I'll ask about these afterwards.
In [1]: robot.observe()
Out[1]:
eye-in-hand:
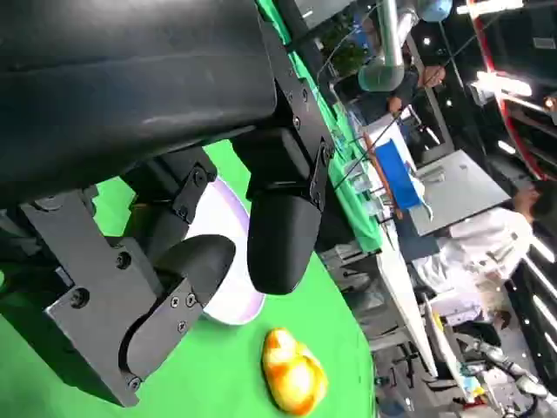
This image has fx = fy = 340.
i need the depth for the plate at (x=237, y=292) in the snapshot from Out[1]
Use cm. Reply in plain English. The camera is 41.7 cm from the plate at (x=237, y=292) in the snapshot from Out[1].
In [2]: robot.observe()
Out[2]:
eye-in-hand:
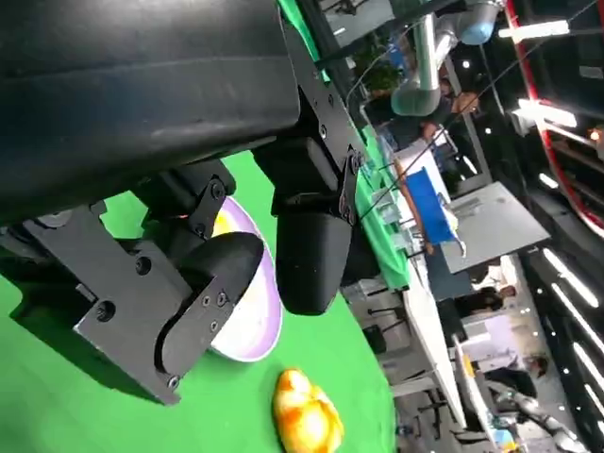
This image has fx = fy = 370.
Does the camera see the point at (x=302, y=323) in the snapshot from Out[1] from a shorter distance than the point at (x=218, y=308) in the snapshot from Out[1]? no
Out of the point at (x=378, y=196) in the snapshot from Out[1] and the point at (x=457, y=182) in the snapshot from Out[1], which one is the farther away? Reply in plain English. The point at (x=457, y=182) in the snapshot from Out[1] lies farther out.
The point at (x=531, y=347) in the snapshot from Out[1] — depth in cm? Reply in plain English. Approximately 441.0 cm.
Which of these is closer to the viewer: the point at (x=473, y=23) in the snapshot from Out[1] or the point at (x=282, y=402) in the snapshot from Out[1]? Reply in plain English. Going with the point at (x=282, y=402) in the snapshot from Out[1].
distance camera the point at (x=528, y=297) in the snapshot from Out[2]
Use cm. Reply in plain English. 439.5 cm.
